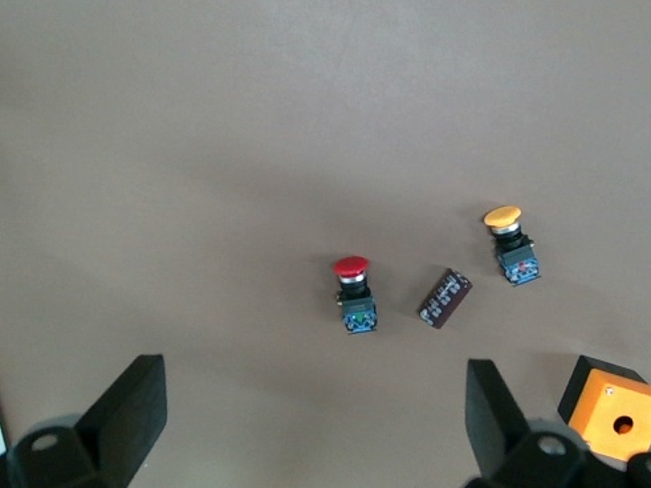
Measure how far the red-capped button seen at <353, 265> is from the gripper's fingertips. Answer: 38.5 cm.
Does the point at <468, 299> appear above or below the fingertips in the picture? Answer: Above.
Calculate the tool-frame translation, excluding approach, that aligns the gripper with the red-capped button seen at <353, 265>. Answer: Right: 1.3 cm / down: 7.1 cm.
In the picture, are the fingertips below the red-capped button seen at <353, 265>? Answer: Yes.
